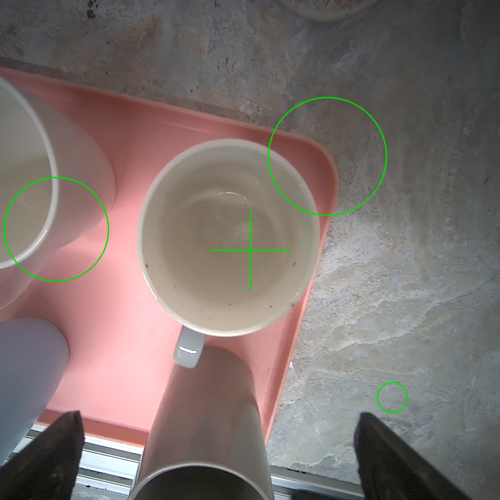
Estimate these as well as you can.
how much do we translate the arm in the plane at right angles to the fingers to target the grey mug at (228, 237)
1.6 cm right and 0.9 cm up
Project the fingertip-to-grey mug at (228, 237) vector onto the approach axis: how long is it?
about 14.5 cm
